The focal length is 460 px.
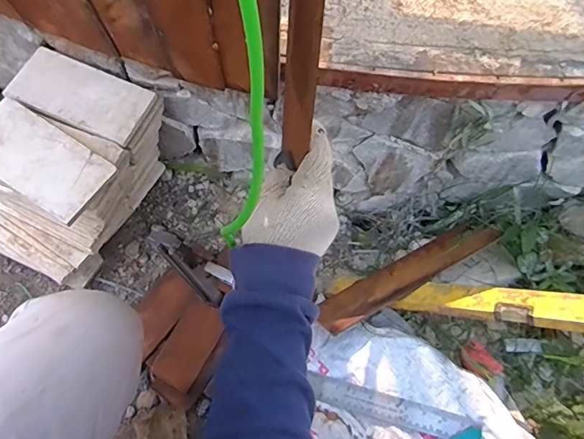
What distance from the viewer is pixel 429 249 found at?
81.7 centimetres

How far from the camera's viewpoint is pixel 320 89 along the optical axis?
0.63 meters

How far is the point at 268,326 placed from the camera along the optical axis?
1.335 feet

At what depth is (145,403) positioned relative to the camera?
0.75 metres

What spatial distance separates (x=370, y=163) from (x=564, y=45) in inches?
11.86

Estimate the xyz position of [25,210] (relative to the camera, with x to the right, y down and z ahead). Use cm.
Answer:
(-43.6, -1.5, 73.9)

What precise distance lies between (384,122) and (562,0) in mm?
284

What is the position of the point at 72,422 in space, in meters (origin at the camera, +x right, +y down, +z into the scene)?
(-0.210, 0.194, 0.433)

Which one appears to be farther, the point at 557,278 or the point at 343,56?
the point at 557,278

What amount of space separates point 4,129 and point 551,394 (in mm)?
918

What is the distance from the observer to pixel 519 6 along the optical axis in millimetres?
643

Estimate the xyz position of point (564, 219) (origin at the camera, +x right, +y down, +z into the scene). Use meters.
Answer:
(0.525, 0.001, 0.922)

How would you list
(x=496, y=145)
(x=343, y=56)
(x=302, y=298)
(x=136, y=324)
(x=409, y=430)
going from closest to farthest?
(x=302, y=298) < (x=136, y=324) < (x=343, y=56) < (x=409, y=430) < (x=496, y=145)

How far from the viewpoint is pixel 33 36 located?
0.69 metres

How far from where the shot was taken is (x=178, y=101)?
28.32 inches

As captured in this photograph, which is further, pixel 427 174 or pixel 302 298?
pixel 427 174

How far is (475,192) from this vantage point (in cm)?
84.9

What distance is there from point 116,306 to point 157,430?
0.34 m

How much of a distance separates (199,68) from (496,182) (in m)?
0.54

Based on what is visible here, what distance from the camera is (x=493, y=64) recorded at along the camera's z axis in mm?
598

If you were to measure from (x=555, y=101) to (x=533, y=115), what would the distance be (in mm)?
40

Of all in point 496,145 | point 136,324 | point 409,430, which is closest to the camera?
point 136,324
